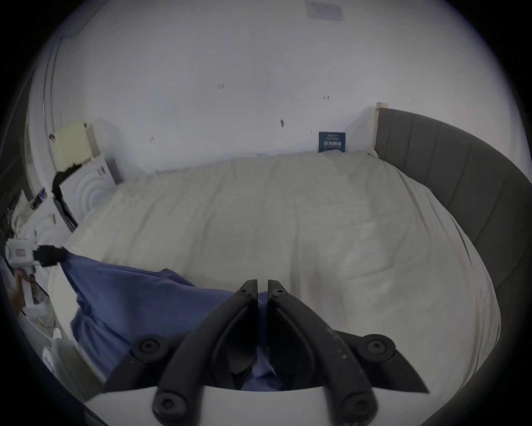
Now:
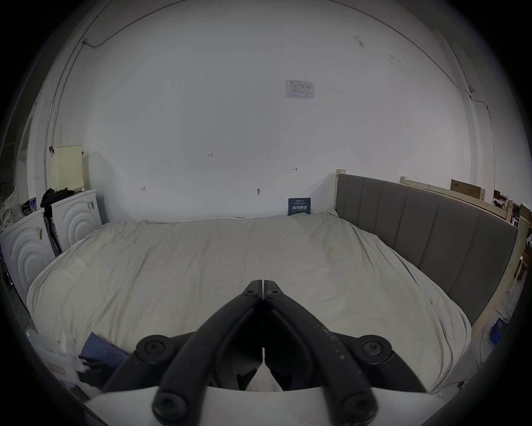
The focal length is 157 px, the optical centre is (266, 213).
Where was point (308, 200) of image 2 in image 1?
[343, 135]
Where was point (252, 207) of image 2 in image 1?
[276, 142]
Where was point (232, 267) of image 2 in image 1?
[246, 215]
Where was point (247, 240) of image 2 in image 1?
[268, 179]
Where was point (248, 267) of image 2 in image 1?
[266, 215]
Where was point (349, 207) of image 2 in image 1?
[393, 148]
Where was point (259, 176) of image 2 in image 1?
[282, 106]
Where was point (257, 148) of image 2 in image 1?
[278, 74]
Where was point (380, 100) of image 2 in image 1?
out of view
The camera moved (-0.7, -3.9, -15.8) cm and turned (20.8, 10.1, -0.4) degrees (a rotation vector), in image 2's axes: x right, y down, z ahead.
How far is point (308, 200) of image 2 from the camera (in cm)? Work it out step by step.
Same point in image 1: (343, 135)
Lens distortion: too large to triangulate
Depth by eye ≈ 120.3 cm
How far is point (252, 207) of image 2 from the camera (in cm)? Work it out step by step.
Same point in image 1: (276, 142)
Lens distortion: small
Without the rotation = (276, 142) rotated by (-20.8, -10.1, 0.4) degrees = (249, 203)
Shift in y = 203 - 207 = -4 px, too small to triangulate
Depth by eye ≈ 118.5 cm
